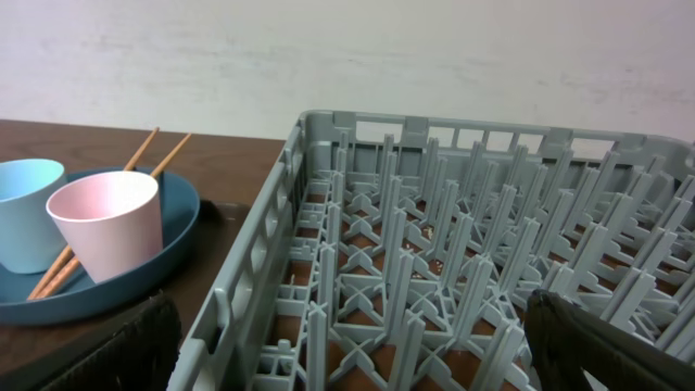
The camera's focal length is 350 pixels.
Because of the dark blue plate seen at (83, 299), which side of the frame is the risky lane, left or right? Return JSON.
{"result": "left"}
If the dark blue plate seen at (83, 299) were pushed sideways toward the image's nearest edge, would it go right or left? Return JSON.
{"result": "left"}
